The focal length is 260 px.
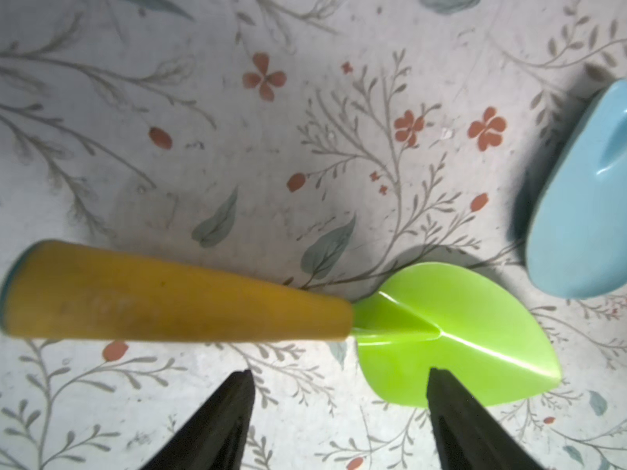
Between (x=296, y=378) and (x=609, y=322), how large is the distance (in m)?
0.176

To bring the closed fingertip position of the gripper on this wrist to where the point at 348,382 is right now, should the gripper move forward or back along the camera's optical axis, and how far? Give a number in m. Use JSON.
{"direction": "forward", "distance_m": 0.034}

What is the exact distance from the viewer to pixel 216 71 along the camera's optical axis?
9.3cm

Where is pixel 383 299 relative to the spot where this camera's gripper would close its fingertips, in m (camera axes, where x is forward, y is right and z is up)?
(0.025, 0.024, 0.022)

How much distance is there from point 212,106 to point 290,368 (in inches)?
4.22

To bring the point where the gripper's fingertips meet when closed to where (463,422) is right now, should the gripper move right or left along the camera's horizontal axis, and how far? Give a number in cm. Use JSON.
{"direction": "right", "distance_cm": 3.1}

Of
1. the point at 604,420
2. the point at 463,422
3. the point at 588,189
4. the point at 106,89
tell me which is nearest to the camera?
the point at 463,422

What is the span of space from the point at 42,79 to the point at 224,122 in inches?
2.16

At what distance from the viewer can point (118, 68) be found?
92mm

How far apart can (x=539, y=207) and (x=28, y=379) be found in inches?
8.80

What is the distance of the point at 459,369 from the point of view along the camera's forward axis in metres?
0.126

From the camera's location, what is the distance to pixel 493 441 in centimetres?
5.9

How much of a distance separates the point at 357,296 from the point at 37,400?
0.137 metres

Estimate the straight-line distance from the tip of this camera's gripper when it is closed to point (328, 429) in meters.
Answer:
0.058

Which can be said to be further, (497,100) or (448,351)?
(448,351)

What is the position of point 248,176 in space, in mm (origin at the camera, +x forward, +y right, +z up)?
(102, -24, 21)

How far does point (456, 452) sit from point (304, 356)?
0.067 metres

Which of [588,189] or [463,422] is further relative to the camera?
[588,189]

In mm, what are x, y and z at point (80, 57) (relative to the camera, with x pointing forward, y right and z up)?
(90, -74, 53)

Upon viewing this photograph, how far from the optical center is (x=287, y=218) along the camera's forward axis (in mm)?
107

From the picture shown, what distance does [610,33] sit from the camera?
0.327ft

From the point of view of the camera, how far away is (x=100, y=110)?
9.4 centimetres

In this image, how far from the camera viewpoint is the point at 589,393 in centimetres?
14.6

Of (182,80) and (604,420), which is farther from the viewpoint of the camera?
(604,420)

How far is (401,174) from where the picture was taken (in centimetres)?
10.6

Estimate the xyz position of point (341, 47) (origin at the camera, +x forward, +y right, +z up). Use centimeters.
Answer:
(9.4, 1.0, 6.3)

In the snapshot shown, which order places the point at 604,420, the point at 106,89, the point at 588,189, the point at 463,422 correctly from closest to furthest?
the point at 463,422
the point at 106,89
the point at 588,189
the point at 604,420
